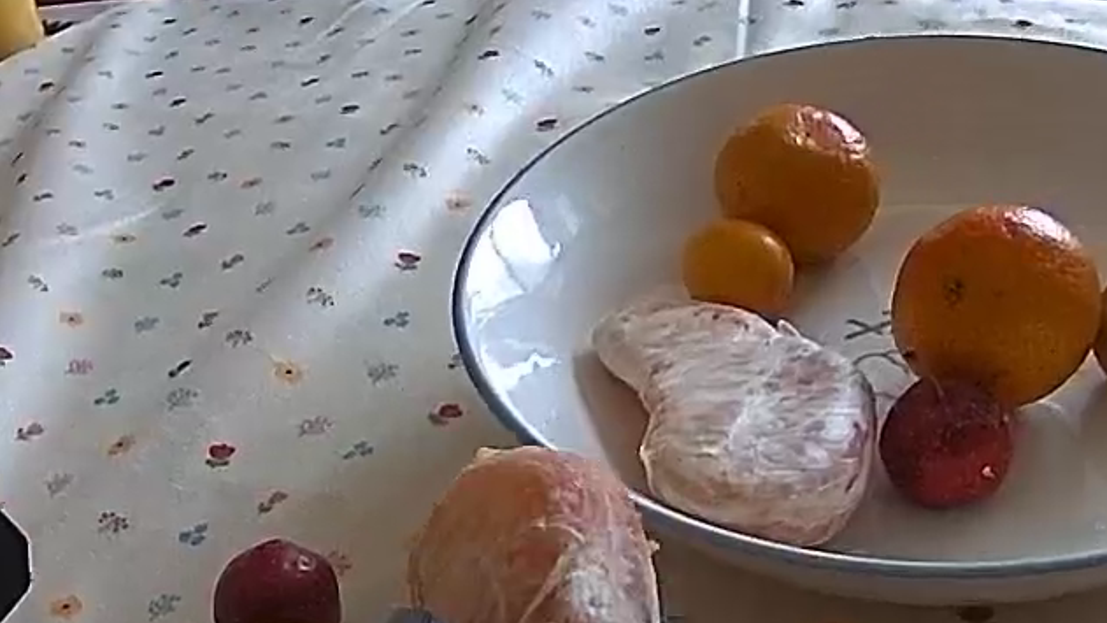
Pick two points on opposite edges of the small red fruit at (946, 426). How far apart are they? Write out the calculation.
Physical size ≈ 2.4 cm
Opposite edges: (946, 381), (946, 508)
Size in pixels = 508 - 381 = 127 px
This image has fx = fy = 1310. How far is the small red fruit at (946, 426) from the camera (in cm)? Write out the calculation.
Distance from the camera = focal length · physical size / size in pixels = 1310 · 2.4 / 127 = 24.8 cm
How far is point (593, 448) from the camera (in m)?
0.257
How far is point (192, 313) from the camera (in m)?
0.367
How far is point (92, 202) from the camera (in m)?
0.431
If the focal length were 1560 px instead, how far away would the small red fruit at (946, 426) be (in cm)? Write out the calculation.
Distance from the camera = focal length · physical size / size in pixels = 1560 · 2.4 / 127 = 29.5 cm
